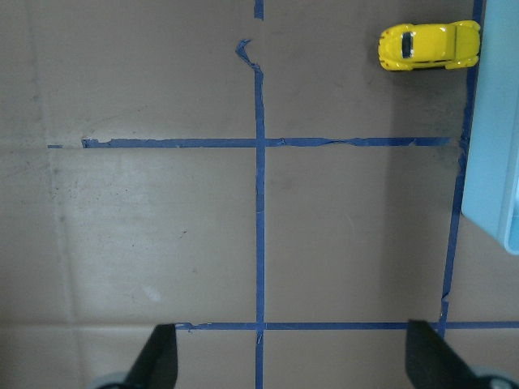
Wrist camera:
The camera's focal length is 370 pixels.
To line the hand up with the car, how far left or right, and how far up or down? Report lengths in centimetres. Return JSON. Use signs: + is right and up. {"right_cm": 13.8, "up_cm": 18.9}
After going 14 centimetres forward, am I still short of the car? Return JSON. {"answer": true}
